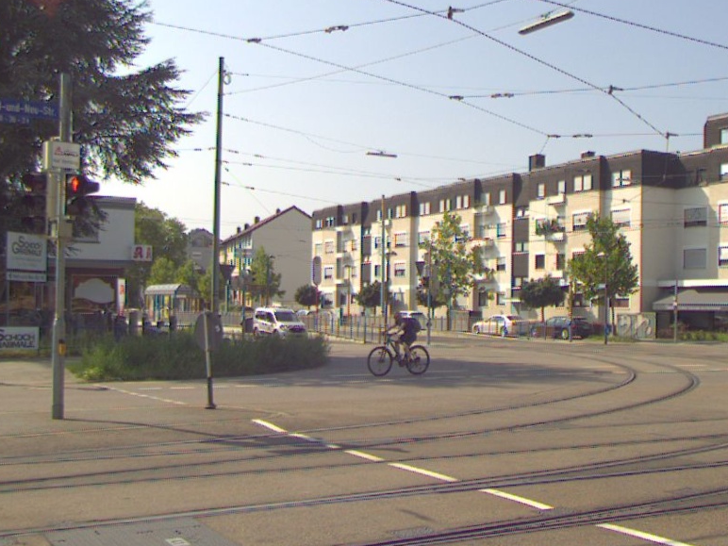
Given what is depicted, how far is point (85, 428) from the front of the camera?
424 inches

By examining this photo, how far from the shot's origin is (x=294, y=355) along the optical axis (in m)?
27.6

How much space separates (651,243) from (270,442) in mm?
60002

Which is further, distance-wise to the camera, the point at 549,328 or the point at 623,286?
the point at 623,286

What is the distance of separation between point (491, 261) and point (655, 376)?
5823 centimetres

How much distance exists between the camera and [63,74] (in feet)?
105

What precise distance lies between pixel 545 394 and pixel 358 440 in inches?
261

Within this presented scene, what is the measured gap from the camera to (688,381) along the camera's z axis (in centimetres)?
1978

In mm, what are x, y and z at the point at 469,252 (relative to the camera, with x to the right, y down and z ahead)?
(8121, -1543, 72456)

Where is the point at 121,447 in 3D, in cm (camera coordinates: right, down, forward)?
(-259, 179, 979)

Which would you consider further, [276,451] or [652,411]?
[652,411]

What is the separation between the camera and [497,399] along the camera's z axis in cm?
1523

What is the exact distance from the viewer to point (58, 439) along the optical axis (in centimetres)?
1022

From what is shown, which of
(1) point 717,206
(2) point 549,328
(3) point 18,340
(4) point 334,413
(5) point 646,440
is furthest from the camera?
(1) point 717,206

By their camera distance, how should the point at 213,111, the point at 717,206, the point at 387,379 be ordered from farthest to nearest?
1. the point at 717,206
2. the point at 213,111
3. the point at 387,379

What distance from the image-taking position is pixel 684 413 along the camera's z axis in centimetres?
1374

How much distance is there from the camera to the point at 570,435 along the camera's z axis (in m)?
11.2

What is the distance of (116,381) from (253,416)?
23.6ft

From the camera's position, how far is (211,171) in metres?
39.0

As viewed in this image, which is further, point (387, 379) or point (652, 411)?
point (387, 379)

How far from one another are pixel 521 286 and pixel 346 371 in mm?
48881

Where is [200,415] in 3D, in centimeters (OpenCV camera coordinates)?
(-217, 182, 1221)

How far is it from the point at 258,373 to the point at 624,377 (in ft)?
27.0
